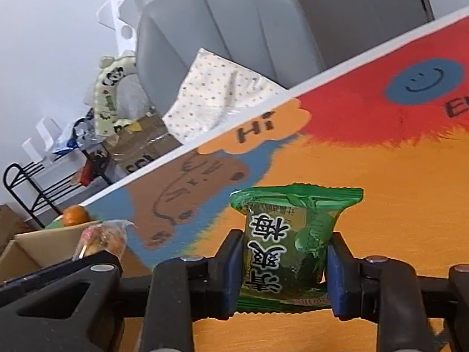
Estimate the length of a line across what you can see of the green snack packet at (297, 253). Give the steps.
Physical span: about 4.3 cm
Endpoints: (297, 184), (297, 311)
Apparent span = 311 - 184 = 127 px
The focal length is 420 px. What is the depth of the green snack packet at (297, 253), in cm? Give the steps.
Distance from the camera = focal length * physical span / apparent span = 420 * 4.3 / 127 = 14.2 cm
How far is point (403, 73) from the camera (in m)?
0.486
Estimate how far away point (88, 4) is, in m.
1.768
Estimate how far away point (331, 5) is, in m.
1.946
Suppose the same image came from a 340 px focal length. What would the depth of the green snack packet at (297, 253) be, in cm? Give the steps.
Distance from the camera = focal length * physical span / apparent span = 340 * 4.3 / 127 = 11.5 cm
